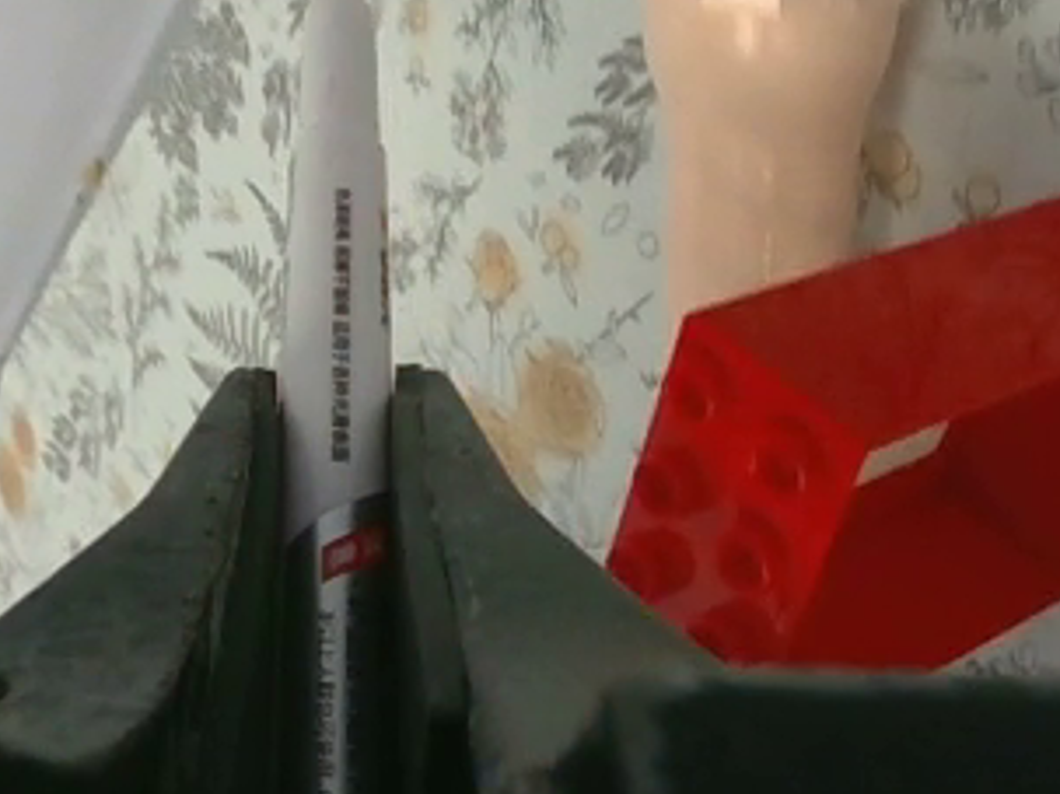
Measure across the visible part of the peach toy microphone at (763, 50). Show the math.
Physical size ≈ 4.1 cm
Edge pixels: (648, 59), (893, 41)
Size in the image = √((893 − 648)² + (59 − 41)²) = 246 px
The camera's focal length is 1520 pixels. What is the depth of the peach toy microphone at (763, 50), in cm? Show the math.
Depth = focal length × physical size ÷ size in the image = 1520 × 4.1 ÷ 246 = 25.3 cm
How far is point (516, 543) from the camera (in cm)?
9.8
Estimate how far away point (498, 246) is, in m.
0.39
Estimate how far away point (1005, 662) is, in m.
0.28
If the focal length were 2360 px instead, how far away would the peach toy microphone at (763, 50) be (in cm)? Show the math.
Depth = focal length × physical size ÷ size in the image = 2360 × 4.1 ÷ 246 = 39.3 cm
